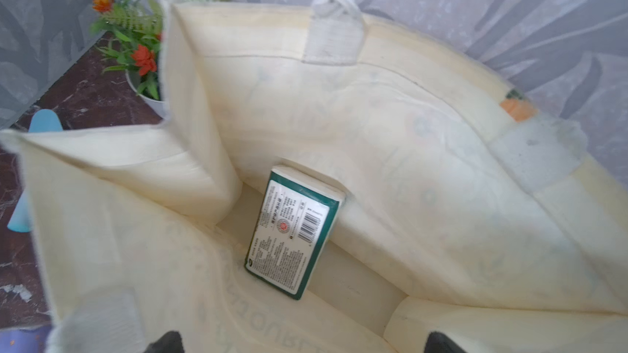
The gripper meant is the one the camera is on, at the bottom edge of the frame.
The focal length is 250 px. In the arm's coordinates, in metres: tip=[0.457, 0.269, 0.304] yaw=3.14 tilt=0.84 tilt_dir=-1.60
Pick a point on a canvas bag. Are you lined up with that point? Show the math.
Canvas bag: pixel (434, 193)
Where the gripper would land, going straight down: (297, 317)
Gap right in the picture: about 0.113 m
Gap up in the picture: about 0.095 m
Picture right, in the arm's axes = (cos(yaw), sin(yaw)) = (cos(3.14), sin(3.14)) = (-1.000, 0.002)
Picture up, in the arm's axes = (-sin(yaw), cos(yaw)) = (-0.002, -1.000)
Move = gap right * picture right + gap up * picture up = 0.113 * (-1.000, 0.002) + 0.095 * (-0.002, -1.000) = (-0.113, -0.095) m
New position = tip + move = (0.457, 0.269) + (-0.113, -0.095) = (0.344, 0.174) m
Distance to move = sqrt((-0.113)^2 + (-0.095)^2) = 0.148 m
Lined up (within 0.02 m)? 0.148 >= 0.02, so no
